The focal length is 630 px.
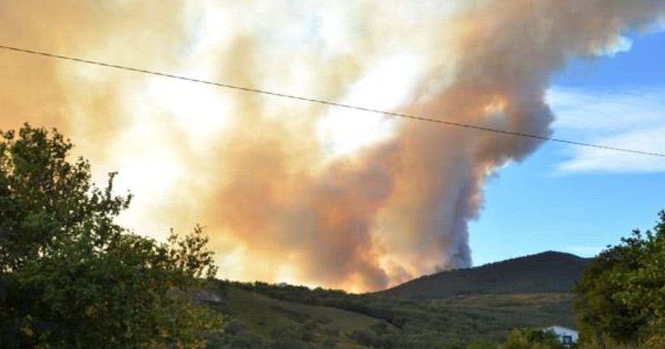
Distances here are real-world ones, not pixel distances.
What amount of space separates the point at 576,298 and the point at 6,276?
4308 centimetres

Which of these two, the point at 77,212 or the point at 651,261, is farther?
the point at 77,212

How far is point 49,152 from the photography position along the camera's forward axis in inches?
954

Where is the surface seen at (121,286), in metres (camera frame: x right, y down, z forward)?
(-6.42, 3.43, 19.53)

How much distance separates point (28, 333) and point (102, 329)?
2562 millimetres

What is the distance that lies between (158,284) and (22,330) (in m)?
4.71

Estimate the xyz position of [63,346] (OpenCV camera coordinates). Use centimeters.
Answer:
(-832, 534, 1984)

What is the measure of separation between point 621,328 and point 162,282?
35345 millimetres

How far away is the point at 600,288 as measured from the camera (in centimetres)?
4691

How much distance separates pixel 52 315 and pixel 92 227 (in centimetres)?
363

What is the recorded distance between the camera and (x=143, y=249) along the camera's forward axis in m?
23.1

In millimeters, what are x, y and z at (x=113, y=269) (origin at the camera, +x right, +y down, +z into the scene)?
(-6762, 2933, 19787)

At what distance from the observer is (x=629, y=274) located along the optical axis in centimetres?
1636

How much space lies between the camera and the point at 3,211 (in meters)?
21.2

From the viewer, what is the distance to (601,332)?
46.4 m

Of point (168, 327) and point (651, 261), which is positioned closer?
point (651, 261)

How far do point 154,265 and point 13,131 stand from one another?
7115 mm

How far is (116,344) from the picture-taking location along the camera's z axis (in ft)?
67.1

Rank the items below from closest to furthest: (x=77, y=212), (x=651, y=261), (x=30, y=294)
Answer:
1. (x=651, y=261)
2. (x=30, y=294)
3. (x=77, y=212)

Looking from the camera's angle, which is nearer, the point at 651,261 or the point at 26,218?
the point at 651,261

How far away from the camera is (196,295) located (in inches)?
1033

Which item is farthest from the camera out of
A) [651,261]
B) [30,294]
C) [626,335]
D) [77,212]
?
[626,335]

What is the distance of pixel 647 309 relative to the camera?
1659 cm
